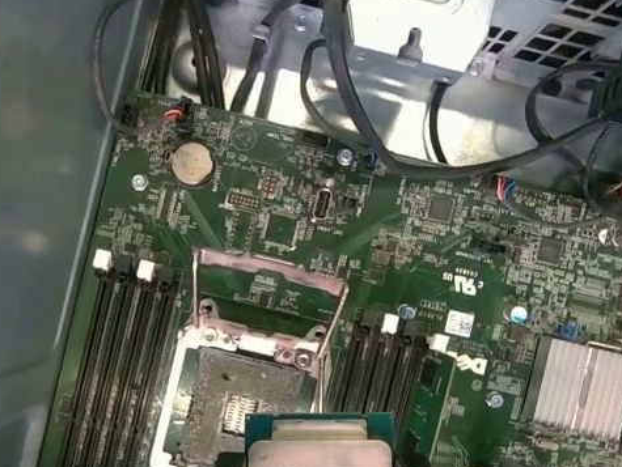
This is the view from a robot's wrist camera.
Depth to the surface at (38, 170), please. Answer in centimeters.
roughly 19.2 cm
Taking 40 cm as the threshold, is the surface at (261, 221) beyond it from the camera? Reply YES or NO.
NO
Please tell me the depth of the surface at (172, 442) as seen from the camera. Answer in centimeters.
roughly 24.2 cm
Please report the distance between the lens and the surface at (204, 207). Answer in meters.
roughly 0.253 m
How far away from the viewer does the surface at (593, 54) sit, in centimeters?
roughly 25.2 cm
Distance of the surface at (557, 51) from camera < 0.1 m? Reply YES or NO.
NO
